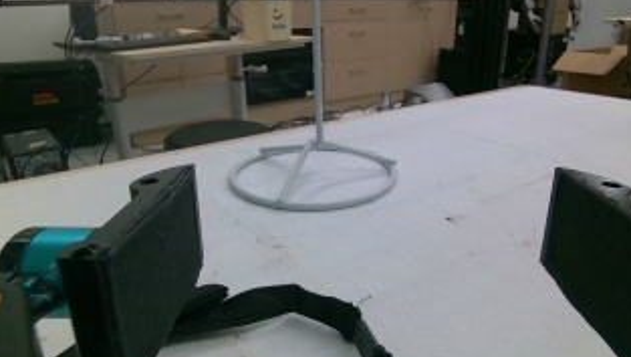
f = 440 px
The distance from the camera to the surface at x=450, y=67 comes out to 10.5 feet.
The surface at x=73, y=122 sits 8.3 feet from the camera.
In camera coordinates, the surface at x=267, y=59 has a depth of 9.2 feet.
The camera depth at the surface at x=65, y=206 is 1.1 feet.
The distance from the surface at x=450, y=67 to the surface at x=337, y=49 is 2.9 feet.
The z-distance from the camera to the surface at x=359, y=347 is 0.6 feet.
